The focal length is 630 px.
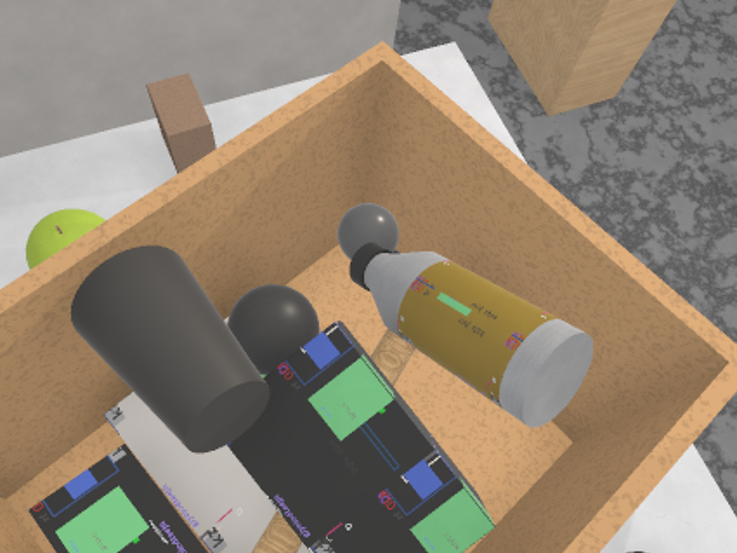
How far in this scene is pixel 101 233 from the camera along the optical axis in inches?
13.59

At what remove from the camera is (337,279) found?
1.927 ft

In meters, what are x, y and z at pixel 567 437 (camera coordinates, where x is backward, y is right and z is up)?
(-0.540, 0.172, -0.140)

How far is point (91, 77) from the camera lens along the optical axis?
77.2 centimetres

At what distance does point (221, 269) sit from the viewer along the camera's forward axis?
0.464 meters

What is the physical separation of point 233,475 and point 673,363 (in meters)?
0.301

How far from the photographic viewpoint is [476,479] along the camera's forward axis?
20.35 inches

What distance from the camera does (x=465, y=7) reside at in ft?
6.161

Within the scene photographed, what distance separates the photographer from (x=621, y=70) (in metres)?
1.662

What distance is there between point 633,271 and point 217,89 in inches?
26.40

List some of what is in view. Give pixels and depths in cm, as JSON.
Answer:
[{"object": "cup", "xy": [170, 345], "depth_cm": 32.6}, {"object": "ball", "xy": [366, 227], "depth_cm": 41.7}]

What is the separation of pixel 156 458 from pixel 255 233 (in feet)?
0.586

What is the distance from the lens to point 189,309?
34.3 cm

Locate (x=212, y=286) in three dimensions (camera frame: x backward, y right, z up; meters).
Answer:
(-0.474, -0.119, -0.008)

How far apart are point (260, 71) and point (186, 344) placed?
63.7cm
